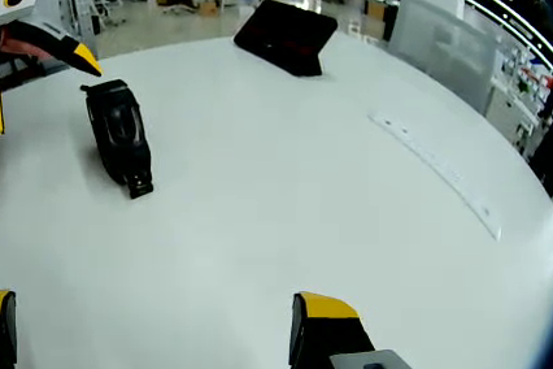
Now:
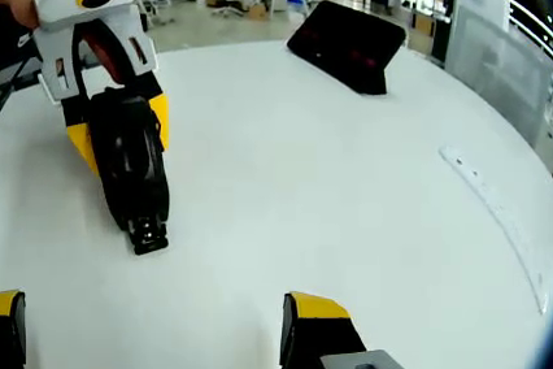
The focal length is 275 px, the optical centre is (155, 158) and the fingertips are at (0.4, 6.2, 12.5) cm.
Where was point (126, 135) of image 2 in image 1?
[117, 114]
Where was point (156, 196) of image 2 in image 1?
[142, 157]
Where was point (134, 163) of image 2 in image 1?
[126, 130]
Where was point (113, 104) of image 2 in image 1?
[105, 92]
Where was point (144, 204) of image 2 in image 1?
[135, 163]
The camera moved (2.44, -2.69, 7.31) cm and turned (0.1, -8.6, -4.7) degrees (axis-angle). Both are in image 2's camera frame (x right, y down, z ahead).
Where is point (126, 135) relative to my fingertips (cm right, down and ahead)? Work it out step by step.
In image 1: (117, 114)
Lens distortion: small
With the camera's turn undone = (117, 114) rotated by (-0.1, 8.6, 4.7) degrees = (162, 114)
Disparity in x = 162 − 126 = 36 px
Pixels from centre = 162 − 155 = 7 px
Depth = (focal length × move right − pixels from centre × move ahead) / disparity = (275 × 2.44 − 7 × 7.31) / 36 = (671 − 51.17) / 36 = 619.83 / 36 = 17.2 cm
Right of the camera = (x − centre x) × depth / focal length = (126 − 155) × 17.2 / 275 = -1.8 cm
Down from the camera = (y − centre y) × depth / focal length = (135 − 158) × 17.2 / 275 = -1.4 cm
Offset = (right, down, depth) − fingertips = (-1.8, -1.4, 17.2) − (0.4, 6.2, 12.5) = (-2.2, -7.6, 4.7) cm
Is that point where the fingertips would close? no
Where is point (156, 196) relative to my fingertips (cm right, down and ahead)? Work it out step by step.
In image 1: (142, 157)
Lens distortion: small
With the camera's turn undone = (142, 157) rotated by (-0.1, 8.6, 4.7) degrees = (183, 158)
Disparity in y = 158 − 196 = -38 px
Pixels from centre = 158 − 158 = 0 px
Depth = (focal length × move down − pixels from centre × move ahead) / disparity = (275 × (-2.69) − 0 × 7.31) / (-38) = (-739.75 − 0) / (-38) = -739.75 / (-38) = 19.5 cm
Right of the camera = (x − centre x) × depth / focal length = (156 − 155) × 19.5 / 275 = 0.1 cm
Down from the camera = (y − centre y) × depth / focal length = (196 − 158) × 19.5 / 275 = 2.7 cm
Offset = (right, down, depth) − fingertips = (0.1, 2.7, 19.5) − (0.4, 6.2, 12.5) = (-0.3, -3.5, 7.0) cm
Is that point where the fingertips would close? no
